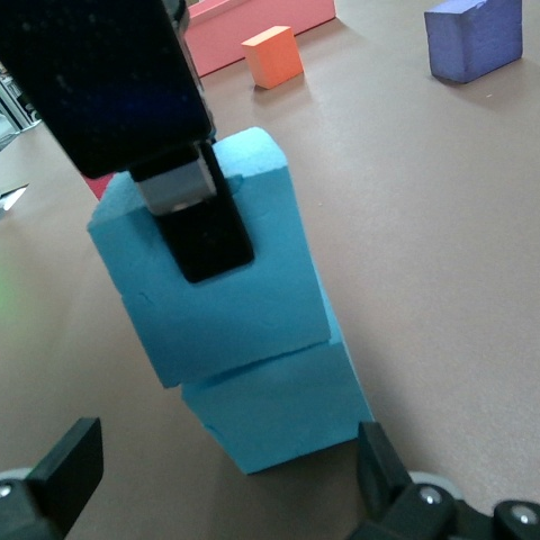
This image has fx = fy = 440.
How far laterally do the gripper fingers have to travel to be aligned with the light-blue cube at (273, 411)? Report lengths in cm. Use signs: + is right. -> 1.5
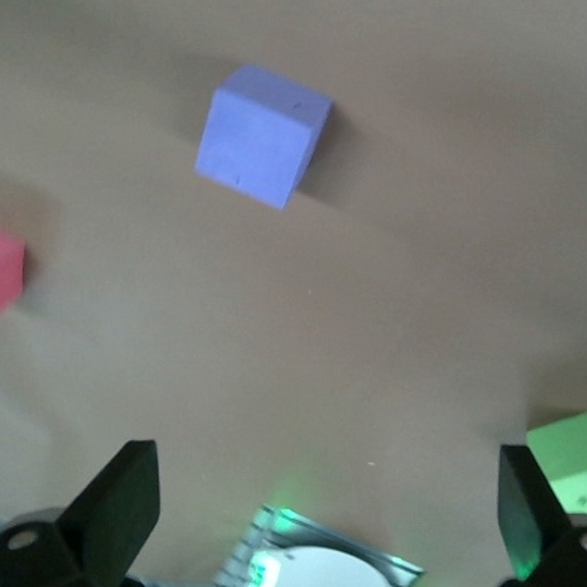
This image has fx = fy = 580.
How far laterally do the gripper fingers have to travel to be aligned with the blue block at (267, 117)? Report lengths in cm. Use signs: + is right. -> -5.0
